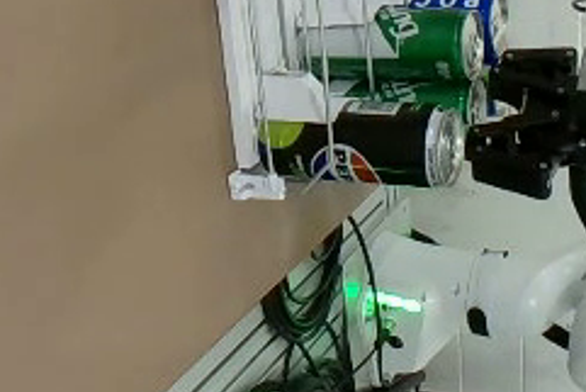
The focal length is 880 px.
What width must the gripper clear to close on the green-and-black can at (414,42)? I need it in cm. 5.3 cm
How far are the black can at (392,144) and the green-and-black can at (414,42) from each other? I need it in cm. 9.5 cm
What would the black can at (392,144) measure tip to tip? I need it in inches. 5.3 in
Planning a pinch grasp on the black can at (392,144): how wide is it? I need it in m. 0.053 m
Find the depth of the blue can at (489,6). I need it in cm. 67.4 cm
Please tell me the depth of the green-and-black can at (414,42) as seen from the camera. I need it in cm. 62.3 cm
